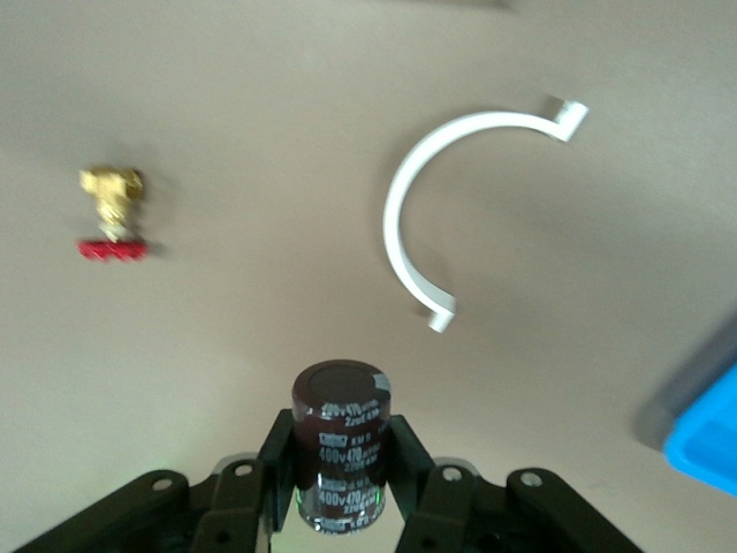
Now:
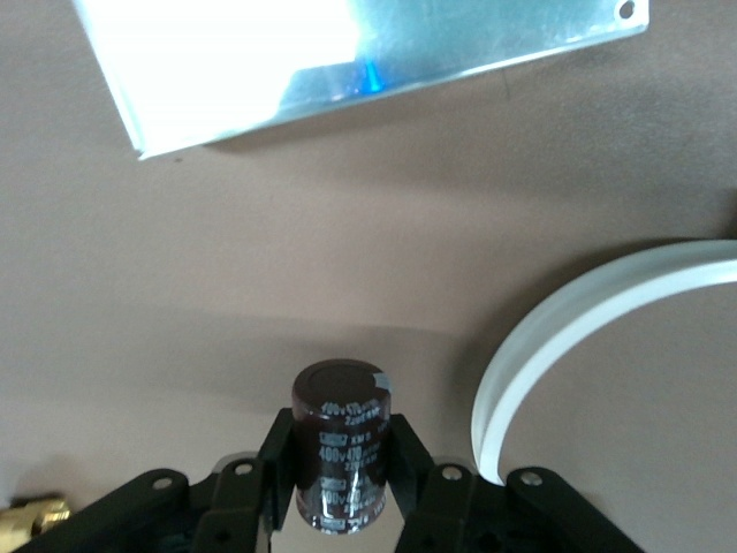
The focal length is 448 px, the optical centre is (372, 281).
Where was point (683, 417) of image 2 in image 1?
[497, 218]
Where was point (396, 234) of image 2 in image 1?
[386, 64]
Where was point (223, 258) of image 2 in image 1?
[294, 47]
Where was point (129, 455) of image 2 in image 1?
[193, 155]
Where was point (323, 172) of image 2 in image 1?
[361, 17]
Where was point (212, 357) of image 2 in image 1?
[266, 105]
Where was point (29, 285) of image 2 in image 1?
[180, 27]
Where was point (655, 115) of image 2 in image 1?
[519, 43]
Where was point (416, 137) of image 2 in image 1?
[410, 15]
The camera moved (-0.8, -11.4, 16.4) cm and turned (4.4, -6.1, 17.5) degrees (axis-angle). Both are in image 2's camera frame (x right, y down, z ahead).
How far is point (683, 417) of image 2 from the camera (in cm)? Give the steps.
Same point in image 1: (497, 218)
Lens distortion: small
Corrected for the turn = (497, 218) rotated by (-4.4, 6.1, -17.5) degrees = (527, 208)
Shift in y = 208 - 417 = -209 px
Pixels from centre = 208 - 281 = -73 px
Depth = (focal length × move down - pixels from centre × move ahead) / shift = (448 × (-11.4) - (-73) × 16.4) / (-209) = (-5107.2 - (-1197.2)) / (-209) = -3910 / (-209) = 18.7 cm
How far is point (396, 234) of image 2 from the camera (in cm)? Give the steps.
Same point in image 1: (386, 64)
Lens distortion: small
Corrected for the turn = (386, 64) rotated by (-4.4, 6.1, -17.5) degrees = (373, 103)
Shift in y = 103 - 234 = -131 px
Pixels from centre = 103 - 281 = -178 px
Depth = (focal length × move down - pixels from centre × move ahead) / shift = (448 × (-11.4) - (-178) × 16.4) / (-131) = (-5107.2 - (-2919.2)) / (-131) = -2188 / (-131) = 16.7 cm
